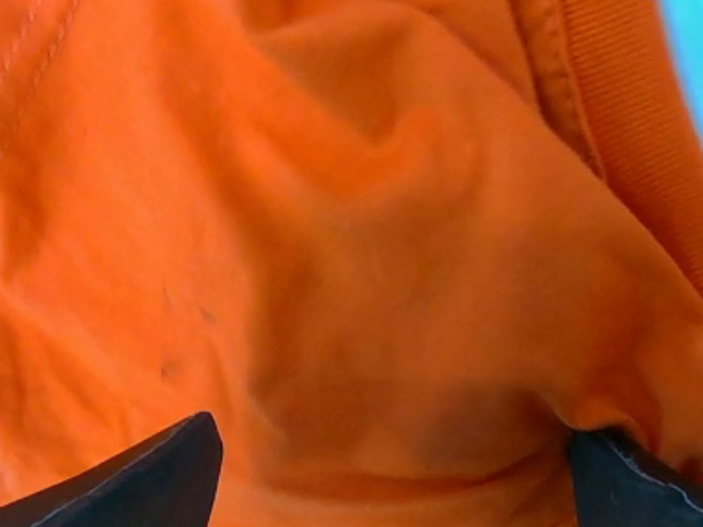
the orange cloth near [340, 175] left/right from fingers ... left by 1.0 cm
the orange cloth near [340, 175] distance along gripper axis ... 3.4 cm
